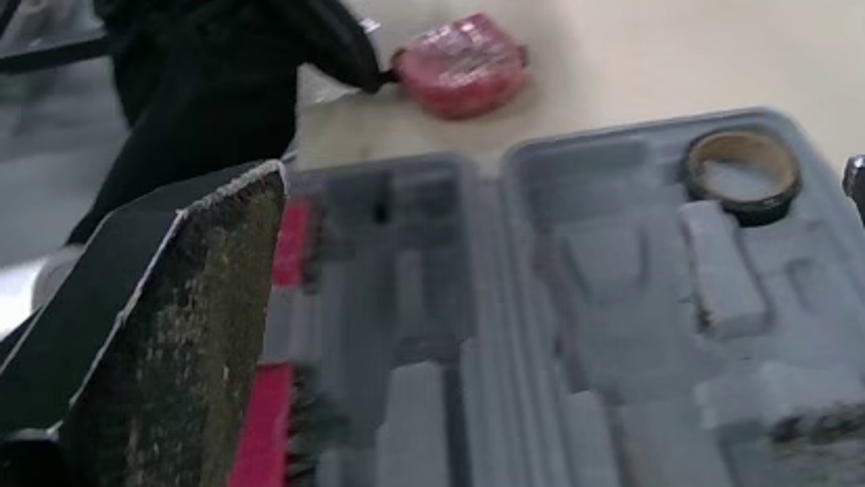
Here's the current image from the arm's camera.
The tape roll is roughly 0.041 meters across.
